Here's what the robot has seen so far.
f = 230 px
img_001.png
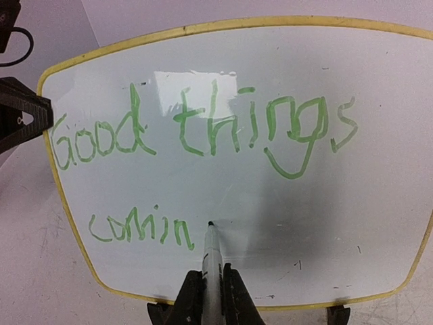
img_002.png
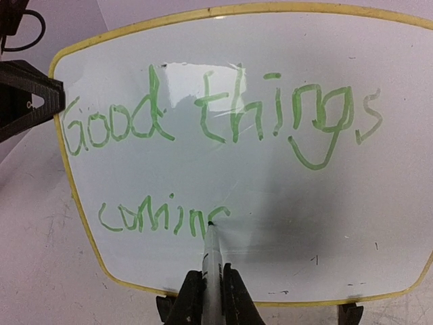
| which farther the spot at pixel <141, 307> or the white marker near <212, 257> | the spot at pixel <141, 307> |
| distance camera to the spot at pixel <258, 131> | 5 inches |
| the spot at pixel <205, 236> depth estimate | 5 inches |
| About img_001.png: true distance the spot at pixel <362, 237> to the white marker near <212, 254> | 4 inches |
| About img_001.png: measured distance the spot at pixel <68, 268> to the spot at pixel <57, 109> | 8 inches |
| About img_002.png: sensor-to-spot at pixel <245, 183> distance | 5 inches |
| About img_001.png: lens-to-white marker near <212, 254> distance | 4 inches |
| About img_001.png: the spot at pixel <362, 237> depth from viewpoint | 5 inches |
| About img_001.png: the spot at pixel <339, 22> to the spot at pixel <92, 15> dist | 31 inches |
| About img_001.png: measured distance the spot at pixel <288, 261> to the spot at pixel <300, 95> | 4 inches |
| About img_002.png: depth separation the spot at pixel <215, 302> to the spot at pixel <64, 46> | 19 inches |
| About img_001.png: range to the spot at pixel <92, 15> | 23 inches |
